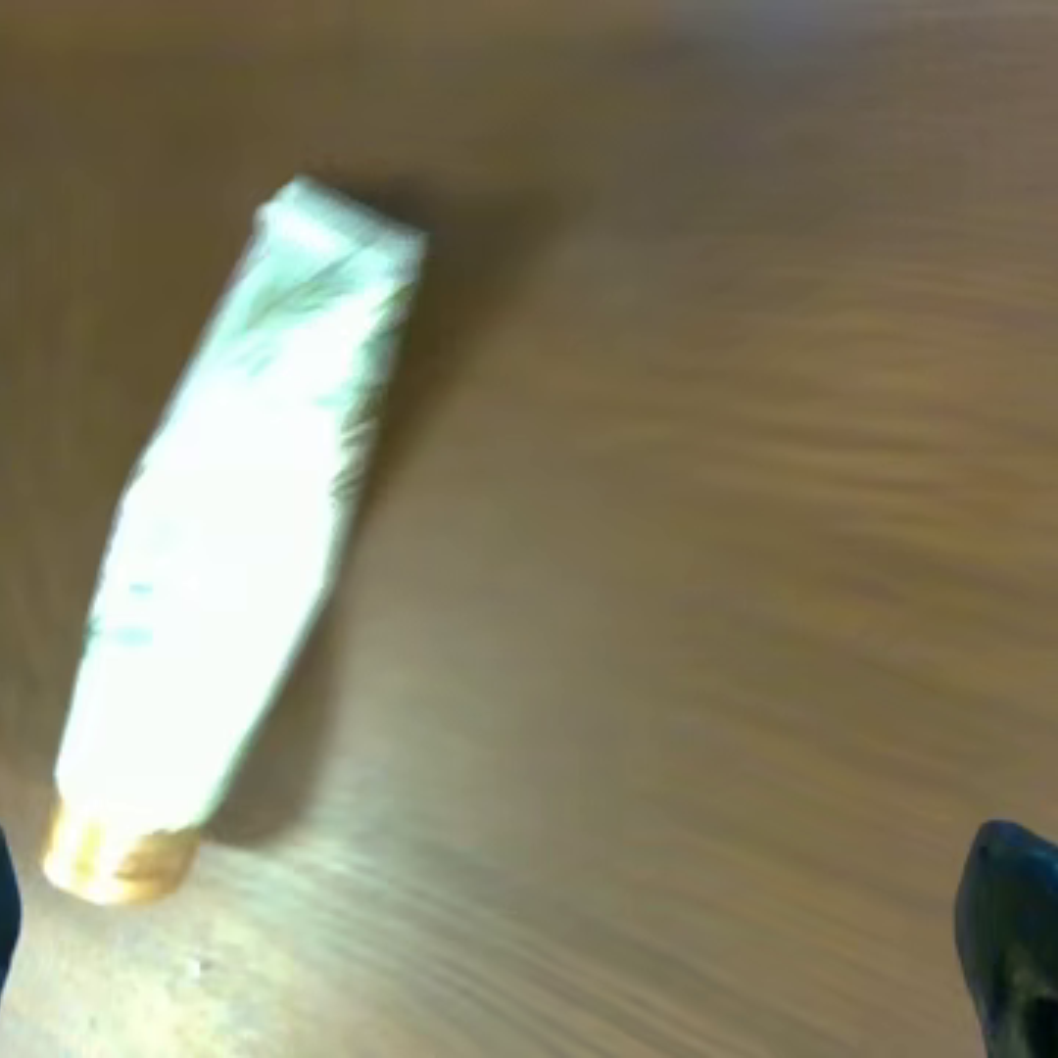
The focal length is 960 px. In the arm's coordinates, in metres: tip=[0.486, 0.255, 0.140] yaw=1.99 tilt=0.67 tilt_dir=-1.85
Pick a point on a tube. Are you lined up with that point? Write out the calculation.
Tube: at (224, 545)
Spot straight below the gripper: (808, 669)
Error right in the picture: about -0.159 m
Error up in the picture: about 0.026 m
Picture right, in the arm's axes = (cos(yaw), sin(yaw)) = (cos(1.99), sin(1.99)) = (-0.407, 0.913)
Picture up, in the arm's axes = (-sin(yaw), cos(yaw)) = (-0.913, -0.407)
Move = error right * picture right + error up * picture up = -0.159 * (-0.407, 0.913) + 0.026 * (-0.913, -0.407) = (0.041, -0.156) m
Goal = tip + move = (0.486, 0.255) + (0.041, -0.156) = (0.527, 0.099) m
Length of the move = sqrt(0.041^2 + (-0.156)^2) = 0.161 m
Lined up (within 0.02 m)? 0.161 >= 0.02, so no
